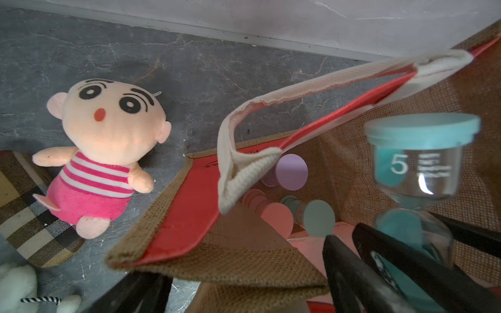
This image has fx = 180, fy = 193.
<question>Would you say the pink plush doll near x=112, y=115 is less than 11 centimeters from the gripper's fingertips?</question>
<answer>No.</answer>
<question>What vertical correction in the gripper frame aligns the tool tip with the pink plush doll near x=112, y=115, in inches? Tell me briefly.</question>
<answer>Move the gripper 1.2 inches up.</answer>
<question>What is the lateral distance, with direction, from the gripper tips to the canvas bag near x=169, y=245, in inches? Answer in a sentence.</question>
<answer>The horizontal offset in the image from the tool tip to the canvas bag near x=169, y=245 is 1.2 inches to the left.</answer>
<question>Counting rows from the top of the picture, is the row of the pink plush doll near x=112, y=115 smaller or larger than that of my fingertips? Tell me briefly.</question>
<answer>The row number is smaller for the pink plush doll near x=112, y=115.</answer>
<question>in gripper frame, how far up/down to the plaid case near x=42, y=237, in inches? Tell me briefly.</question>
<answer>The gripper should go 4.0 inches down.</answer>
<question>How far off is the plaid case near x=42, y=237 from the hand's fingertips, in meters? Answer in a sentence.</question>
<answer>The plaid case near x=42, y=237 lies roughly 0.289 meters from the fingertips.</answer>
